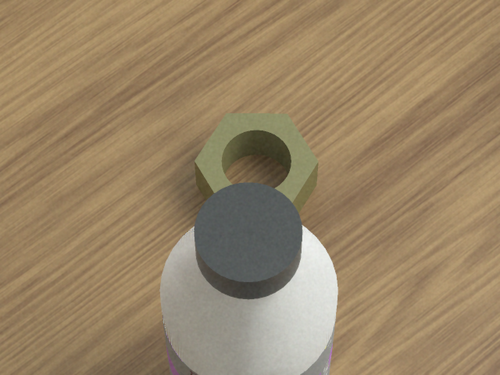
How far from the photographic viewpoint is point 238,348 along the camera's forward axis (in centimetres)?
51.0

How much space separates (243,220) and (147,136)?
0.583 ft

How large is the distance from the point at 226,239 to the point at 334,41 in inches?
8.14

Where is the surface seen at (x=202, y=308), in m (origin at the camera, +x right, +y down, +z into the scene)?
(-0.014, 0.035, 0.507)

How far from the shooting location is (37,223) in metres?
0.646

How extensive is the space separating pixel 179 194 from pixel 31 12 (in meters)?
0.097

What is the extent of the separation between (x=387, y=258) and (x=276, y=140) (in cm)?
5.8

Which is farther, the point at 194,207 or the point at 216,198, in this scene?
the point at 194,207

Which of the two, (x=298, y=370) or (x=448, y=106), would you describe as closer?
(x=298, y=370)

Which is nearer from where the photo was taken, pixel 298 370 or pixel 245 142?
pixel 298 370

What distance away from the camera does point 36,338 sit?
62.7 cm

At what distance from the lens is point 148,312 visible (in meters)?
0.631

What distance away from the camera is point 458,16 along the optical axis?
2.237 feet

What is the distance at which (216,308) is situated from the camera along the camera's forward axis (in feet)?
1.650

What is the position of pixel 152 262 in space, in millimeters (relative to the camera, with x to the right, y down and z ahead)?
(-35, 27, 640)

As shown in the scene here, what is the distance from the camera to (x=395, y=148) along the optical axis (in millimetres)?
658

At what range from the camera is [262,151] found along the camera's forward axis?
65.4cm
